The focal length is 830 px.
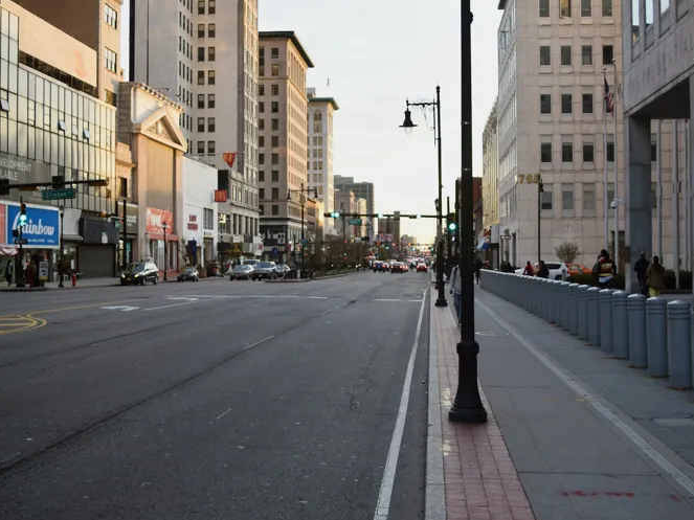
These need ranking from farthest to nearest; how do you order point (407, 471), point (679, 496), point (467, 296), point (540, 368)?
point (540, 368)
point (467, 296)
point (407, 471)
point (679, 496)

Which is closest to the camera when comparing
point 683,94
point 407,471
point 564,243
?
point 407,471

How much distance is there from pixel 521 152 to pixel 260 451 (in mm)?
63360

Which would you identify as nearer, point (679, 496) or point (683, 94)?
point (679, 496)

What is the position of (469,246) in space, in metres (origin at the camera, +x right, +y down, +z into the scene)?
(1.44, -0.16, 9.70)

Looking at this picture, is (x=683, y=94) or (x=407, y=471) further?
(x=683, y=94)

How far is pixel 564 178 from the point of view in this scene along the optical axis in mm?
68126

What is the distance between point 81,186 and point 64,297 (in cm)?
3166

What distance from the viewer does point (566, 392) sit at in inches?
422

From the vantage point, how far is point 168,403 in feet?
33.9

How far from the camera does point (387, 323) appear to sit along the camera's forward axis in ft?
77.5

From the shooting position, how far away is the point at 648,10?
29171mm

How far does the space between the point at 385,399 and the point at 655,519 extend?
5543 millimetres

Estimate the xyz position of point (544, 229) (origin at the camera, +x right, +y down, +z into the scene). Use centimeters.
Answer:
(1639, -251, 6819)

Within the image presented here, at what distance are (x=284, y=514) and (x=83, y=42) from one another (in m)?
74.8

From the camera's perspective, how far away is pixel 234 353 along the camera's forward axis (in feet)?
52.0

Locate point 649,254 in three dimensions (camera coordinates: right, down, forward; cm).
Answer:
(1175, -20, 3181)

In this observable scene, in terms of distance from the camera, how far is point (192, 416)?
948 cm

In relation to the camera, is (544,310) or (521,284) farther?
(521,284)

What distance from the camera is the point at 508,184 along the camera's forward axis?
77.2m

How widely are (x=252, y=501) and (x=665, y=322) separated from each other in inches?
304

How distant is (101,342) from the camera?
17397mm

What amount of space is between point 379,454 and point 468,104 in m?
4.27
